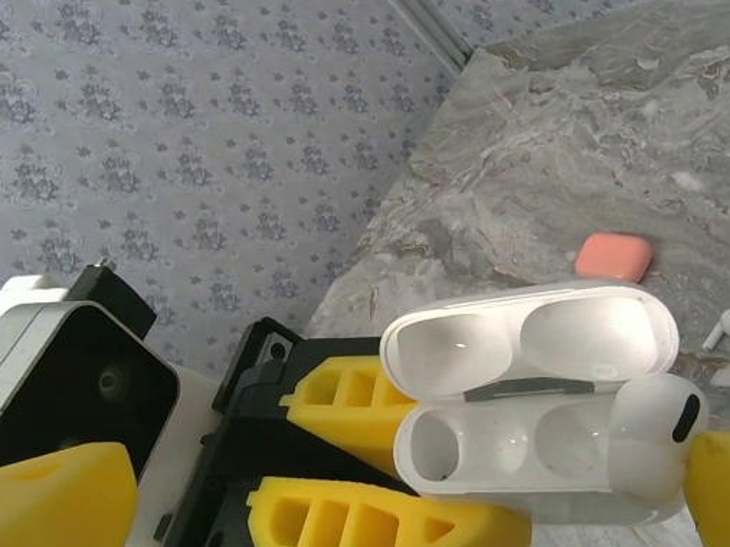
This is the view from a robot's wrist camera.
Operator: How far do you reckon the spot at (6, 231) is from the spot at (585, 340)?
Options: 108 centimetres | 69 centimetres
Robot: 69 centimetres
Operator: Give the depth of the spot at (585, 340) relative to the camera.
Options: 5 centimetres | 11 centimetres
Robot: 11 centimetres
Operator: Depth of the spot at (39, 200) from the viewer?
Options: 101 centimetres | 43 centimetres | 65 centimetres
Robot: 65 centimetres
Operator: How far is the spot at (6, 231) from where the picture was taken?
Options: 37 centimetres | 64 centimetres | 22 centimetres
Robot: 64 centimetres
